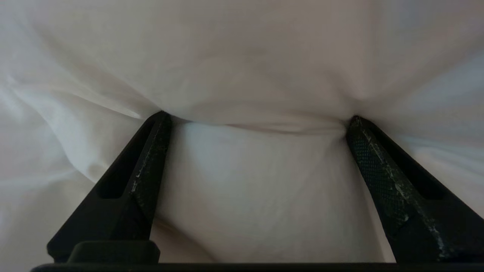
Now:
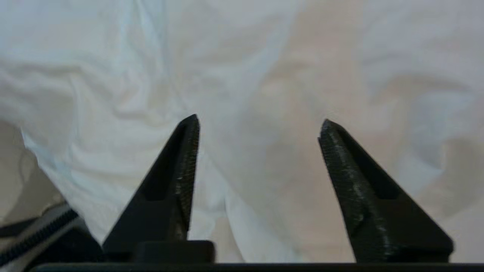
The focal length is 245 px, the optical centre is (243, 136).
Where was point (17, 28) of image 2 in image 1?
out of view
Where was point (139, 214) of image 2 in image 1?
on the gripper
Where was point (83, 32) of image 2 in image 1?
out of view
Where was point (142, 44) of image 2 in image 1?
out of view
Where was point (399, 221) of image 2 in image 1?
on the gripper
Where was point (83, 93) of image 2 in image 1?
out of view
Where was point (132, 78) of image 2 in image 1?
out of view
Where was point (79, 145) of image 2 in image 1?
out of view
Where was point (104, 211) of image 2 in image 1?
out of view
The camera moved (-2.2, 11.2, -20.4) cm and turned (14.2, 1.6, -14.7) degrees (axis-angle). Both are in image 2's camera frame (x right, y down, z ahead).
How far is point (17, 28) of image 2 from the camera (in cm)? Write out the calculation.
Same point in image 1: out of view, so can't triangulate
Estimated depth ≈ 29.9 cm
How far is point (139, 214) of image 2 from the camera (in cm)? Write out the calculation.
Same point in image 1: it moves with the camera, so can't triangulate
Estimated depth ≈ 7.0 cm
